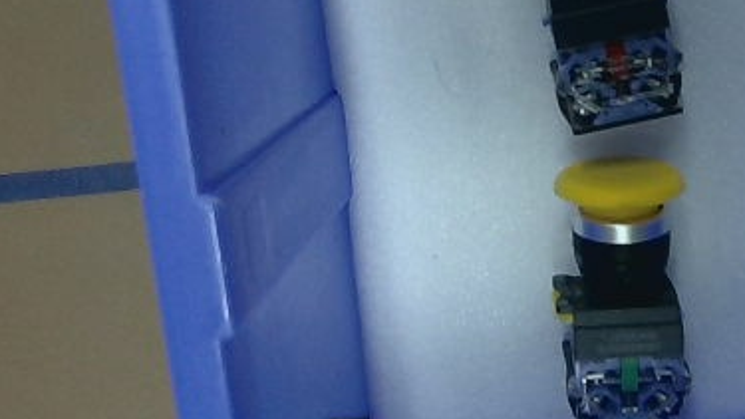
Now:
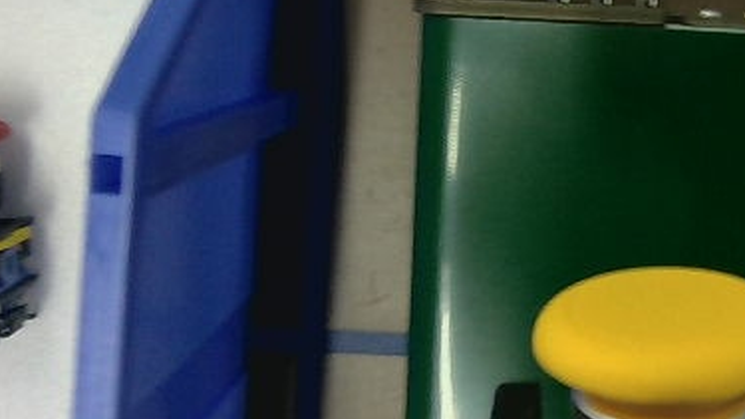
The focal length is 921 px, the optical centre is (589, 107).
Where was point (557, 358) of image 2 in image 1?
moved
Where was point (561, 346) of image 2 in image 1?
moved
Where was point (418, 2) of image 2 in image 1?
out of view
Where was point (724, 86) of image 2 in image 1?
out of view
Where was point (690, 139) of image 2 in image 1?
out of view
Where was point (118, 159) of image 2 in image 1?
out of view
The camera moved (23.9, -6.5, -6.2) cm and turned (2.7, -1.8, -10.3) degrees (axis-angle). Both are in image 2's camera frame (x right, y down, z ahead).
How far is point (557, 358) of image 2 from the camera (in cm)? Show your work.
Match in image 1: it moved, so can't triangulate
Depth by eye ≈ 14.4 cm
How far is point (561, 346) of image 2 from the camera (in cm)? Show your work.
Match in image 1: it moved, so can't triangulate
Depth by eye ≈ 14.5 cm
